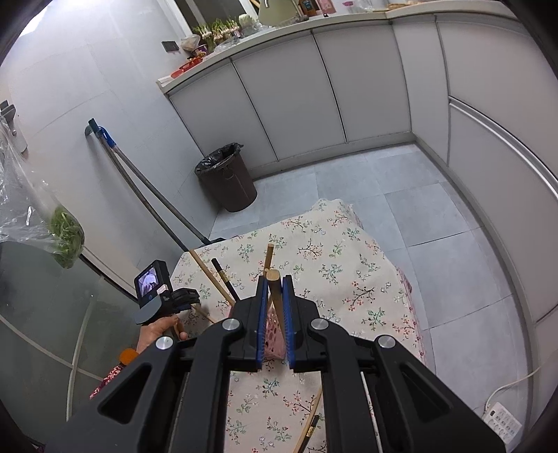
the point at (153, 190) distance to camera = 65 centimetres
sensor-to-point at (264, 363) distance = 33 centimetres
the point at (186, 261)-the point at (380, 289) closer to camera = the point at (380, 289)
